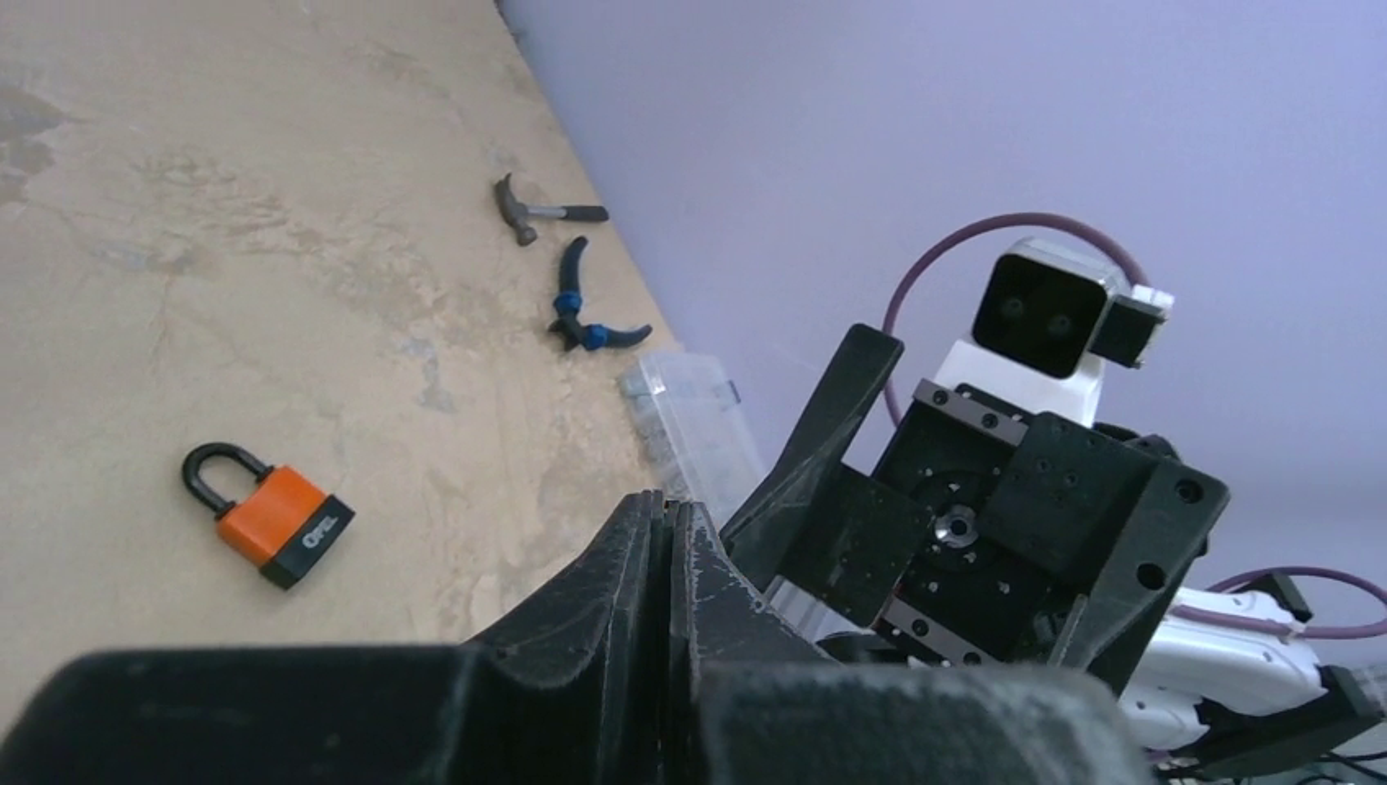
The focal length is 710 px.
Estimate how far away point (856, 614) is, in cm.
25.0
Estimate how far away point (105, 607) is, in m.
0.271
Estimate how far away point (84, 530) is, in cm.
27.6
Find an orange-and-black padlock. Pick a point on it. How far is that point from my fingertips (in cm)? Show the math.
Where the fingertips would meet: pixel (666, 514), depth: about 14.8 cm
Orange-and-black padlock: pixel (270, 520), depth: about 31.6 cm
Forward = object depth - fingertip depth = 31.6 - 14.8 = 16.8 cm
Right of the fingertips: about -18.9 cm
Down from the fingertips: about 3.1 cm
Straight-line distance = sqrt(forward^2 + right^2 + down^2) = sqrt(16.8^2 + (-18.9)^2 + 3.1^2) = 25.5 cm
